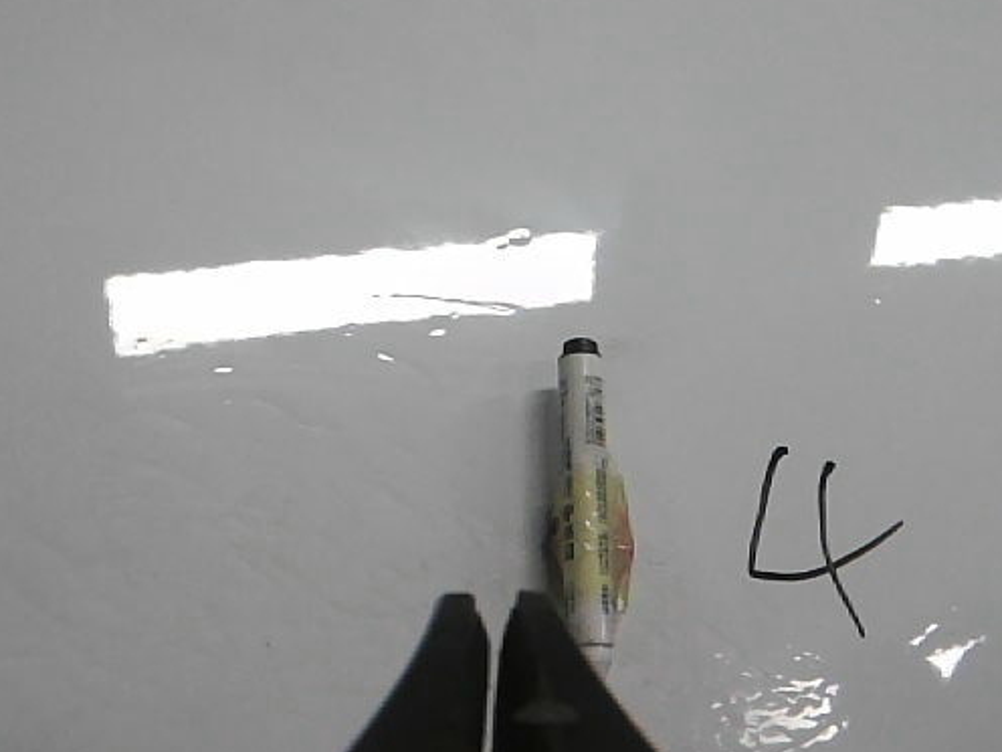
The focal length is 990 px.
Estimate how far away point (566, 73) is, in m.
0.396
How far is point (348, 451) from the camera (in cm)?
32.2
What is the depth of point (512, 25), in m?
0.399
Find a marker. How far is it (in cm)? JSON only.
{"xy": [588, 528], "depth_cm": 31.3}
